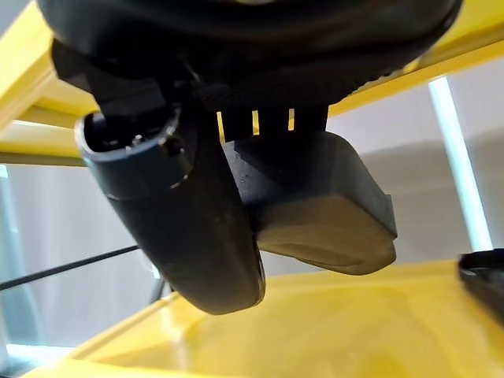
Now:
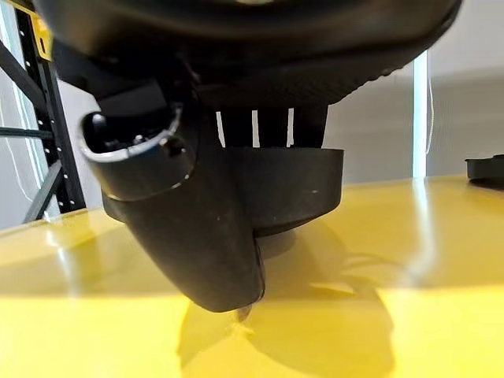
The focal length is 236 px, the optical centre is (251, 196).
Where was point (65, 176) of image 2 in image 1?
hidden
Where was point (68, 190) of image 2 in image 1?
hidden
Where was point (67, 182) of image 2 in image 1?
hidden
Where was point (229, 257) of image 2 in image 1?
on the gripper
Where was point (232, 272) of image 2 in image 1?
on the gripper
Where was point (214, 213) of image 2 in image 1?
on the gripper
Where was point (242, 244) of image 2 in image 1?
on the gripper
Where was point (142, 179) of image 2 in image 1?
on the gripper
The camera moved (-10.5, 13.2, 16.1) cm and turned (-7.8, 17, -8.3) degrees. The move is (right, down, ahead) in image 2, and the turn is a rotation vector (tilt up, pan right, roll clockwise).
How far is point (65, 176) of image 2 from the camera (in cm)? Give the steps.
Same point in image 1: hidden, so can't triangulate
Estimated depth: about 69.4 cm
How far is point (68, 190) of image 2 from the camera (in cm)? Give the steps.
Same point in image 1: hidden, so can't triangulate
Estimated depth: about 69.9 cm
